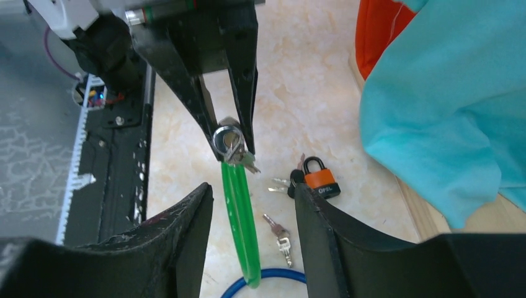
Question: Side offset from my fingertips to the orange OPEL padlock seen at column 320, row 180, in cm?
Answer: 9.1 right

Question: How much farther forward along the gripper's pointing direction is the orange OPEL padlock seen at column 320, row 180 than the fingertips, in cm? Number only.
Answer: 14.8

